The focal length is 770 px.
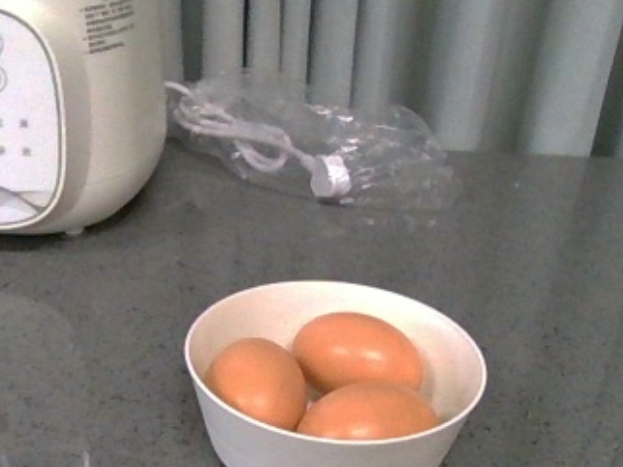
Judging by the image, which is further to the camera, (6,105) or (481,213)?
(481,213)

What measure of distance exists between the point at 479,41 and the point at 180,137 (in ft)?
0.89

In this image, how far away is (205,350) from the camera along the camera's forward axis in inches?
12.45

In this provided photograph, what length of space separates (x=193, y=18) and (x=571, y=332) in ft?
1.42

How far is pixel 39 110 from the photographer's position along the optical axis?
1.404 feet

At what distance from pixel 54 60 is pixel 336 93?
1.103 feet

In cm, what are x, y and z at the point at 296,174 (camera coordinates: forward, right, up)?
(62.1, -1.4, 4.5)

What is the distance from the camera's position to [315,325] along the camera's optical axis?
1.132ft

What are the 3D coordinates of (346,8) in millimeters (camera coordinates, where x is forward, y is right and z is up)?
(683, 26, 186)

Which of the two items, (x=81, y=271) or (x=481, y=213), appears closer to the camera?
(x=81, y=271)

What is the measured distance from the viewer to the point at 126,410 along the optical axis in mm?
337

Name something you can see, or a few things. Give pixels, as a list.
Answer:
- white bowl (334, 392)

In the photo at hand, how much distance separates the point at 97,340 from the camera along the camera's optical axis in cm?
38.9

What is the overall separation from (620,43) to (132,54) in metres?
0.45

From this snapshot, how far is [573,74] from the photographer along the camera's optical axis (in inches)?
28.58

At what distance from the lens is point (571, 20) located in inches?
27.95

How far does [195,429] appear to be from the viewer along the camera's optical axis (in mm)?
328

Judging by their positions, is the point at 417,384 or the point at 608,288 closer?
the point at 417,384
